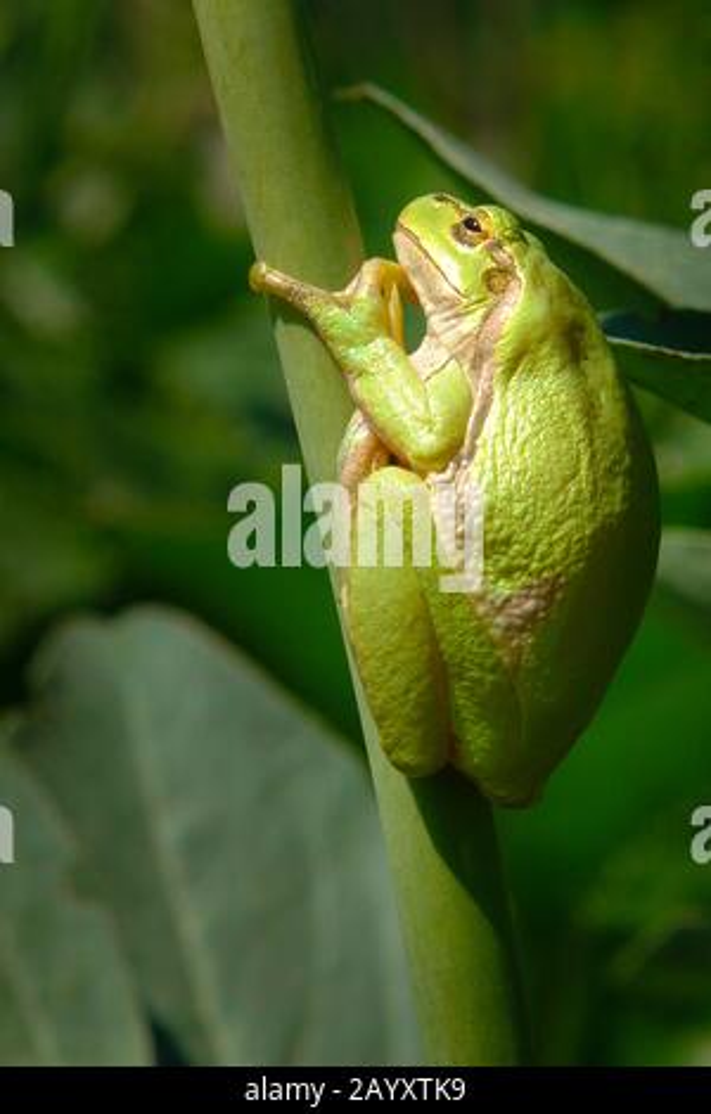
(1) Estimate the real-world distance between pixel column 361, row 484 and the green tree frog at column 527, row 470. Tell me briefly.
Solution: Around 0.5 in, point to point.
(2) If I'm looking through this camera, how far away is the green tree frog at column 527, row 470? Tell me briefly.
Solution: Roughly 8.0 in.
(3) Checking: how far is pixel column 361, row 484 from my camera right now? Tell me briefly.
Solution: Estimated at 7.8 in.
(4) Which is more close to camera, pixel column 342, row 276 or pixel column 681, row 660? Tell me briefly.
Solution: Pixel column 342, row 276, I think.
